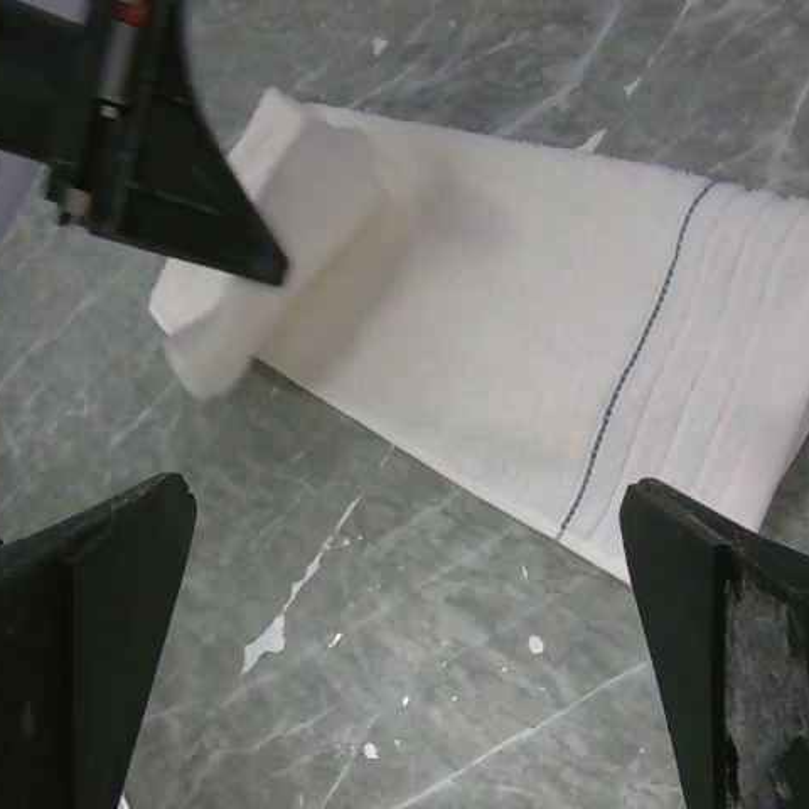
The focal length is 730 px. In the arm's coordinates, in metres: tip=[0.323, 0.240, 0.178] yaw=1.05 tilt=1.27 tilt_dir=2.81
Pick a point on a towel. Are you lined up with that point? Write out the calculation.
Towel: at (577, 316)
Going straight down, the gripper lands at: (646, 574)
Offset right in the image ≈ -0.018 m
Offset up in the image ≈ 0.114 m
Image right, in the arm's axes = (cos(yaw), sin(yaw)) = (cos(1.05), sin(1.05)) = (0.498, 0.867)
Image up, in the arm's axes = (-sin(yaw), cos(yaw)) = (-0.867, 0.498)
Move = offset right × image right + offset up × image up = -0.018 × (0.498, 0.867) + 0.114 × (-0.867, 0.498) = (-0.108, 0.041) m
Target = tip + move = (0.323, 0.240) + (-0.108, 0.041) = (0.215, 0.281) m
Distance to move = √((-0.108)² + 0.041²) = 0.116 m
Lined up (within 0.02 m)? 0.116 ≥ 0.02, so no
